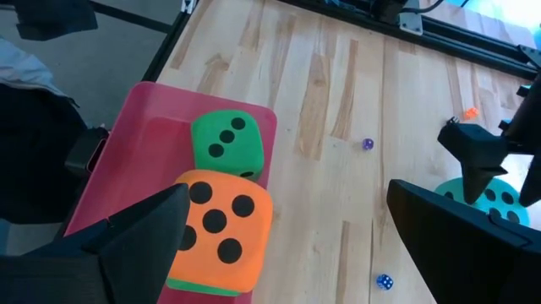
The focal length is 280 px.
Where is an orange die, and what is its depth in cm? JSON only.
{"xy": [221, 253], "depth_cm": 18.8}
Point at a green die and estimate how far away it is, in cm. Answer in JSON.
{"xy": [226, 135], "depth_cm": 31.3}
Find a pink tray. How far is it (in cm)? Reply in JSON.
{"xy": [147, 156], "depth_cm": 36.9}
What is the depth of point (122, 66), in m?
1.35
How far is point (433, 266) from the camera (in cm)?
8.4
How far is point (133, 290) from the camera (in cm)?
7.1
